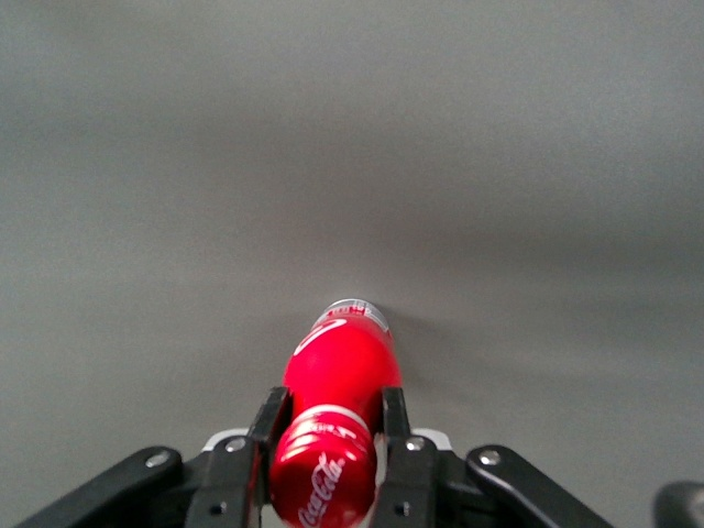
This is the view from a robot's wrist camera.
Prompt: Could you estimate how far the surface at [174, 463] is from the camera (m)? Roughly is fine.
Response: 0.10 m.

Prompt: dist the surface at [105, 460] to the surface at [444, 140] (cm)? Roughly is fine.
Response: 32 cm.

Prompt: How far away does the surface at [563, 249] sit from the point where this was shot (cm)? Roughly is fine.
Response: 29 cm.

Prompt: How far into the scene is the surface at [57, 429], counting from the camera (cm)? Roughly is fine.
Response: 29 cm.

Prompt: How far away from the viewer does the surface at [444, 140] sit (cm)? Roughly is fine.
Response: 28 cm.

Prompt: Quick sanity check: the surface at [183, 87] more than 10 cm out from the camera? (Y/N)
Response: Y.

